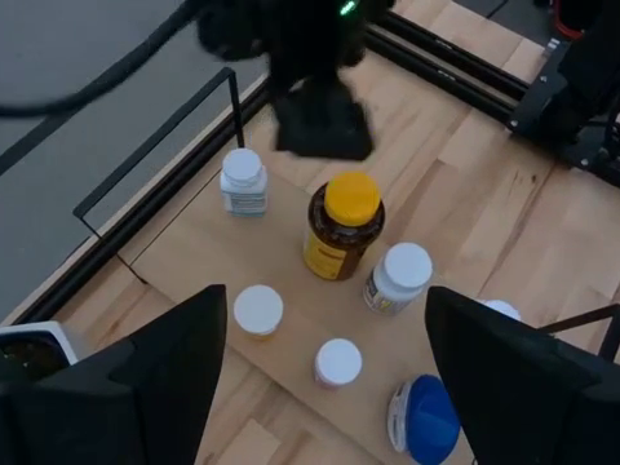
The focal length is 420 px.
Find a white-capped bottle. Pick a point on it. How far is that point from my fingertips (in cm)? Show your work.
Where the fingertips would meet: at (335, 309), depth ≈ 11.0 cm
White-capped bottle: at (398, 282), depth ≈ 37.1 cm
Ahead = object depth - fingertip depth = 37.1 - 11.0 = 26.1 cm
Right of the fingertips ≈ 8.0 cm
Down from the fingertips ≈ 2.1 cm
Total distance = √(ahead² + right² + down²) = √(26.1² + 8.0² + 2.1²) = 27.4 cm
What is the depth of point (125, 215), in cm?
52.7
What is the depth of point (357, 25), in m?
0.239
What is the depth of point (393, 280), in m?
0.373
